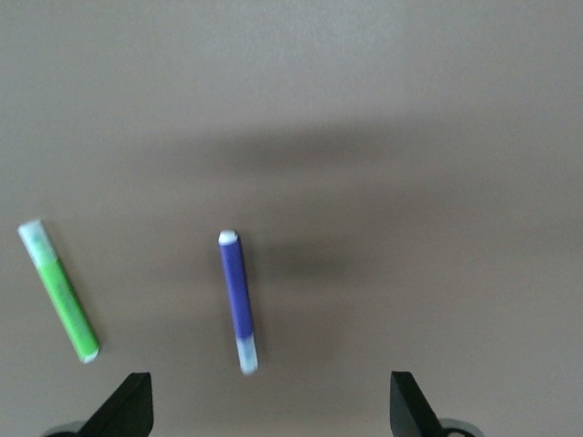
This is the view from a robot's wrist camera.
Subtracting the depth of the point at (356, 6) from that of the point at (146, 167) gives 4.2 cm.
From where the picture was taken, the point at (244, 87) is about 28.7 cm away.
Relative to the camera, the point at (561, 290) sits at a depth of 33.2 cm.
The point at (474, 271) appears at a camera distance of 32.8 cm.
